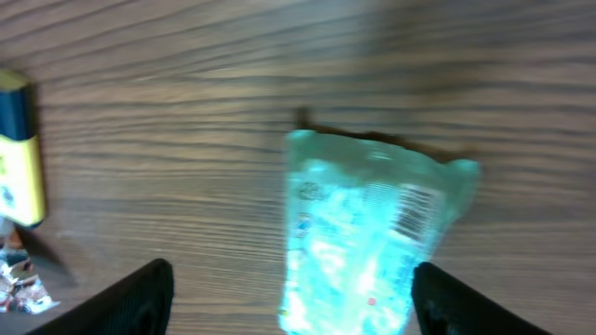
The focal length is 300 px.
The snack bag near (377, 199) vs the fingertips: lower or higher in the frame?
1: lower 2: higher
2
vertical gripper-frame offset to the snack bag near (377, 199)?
Up 0.3 cm
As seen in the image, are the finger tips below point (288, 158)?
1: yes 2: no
1
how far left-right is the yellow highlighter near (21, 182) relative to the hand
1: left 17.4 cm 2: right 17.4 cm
1
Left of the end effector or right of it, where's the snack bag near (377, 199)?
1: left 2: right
2
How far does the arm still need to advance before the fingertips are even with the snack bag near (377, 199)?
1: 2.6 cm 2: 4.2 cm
2
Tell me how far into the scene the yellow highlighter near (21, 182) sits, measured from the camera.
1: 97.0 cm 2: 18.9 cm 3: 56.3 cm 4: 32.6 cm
2
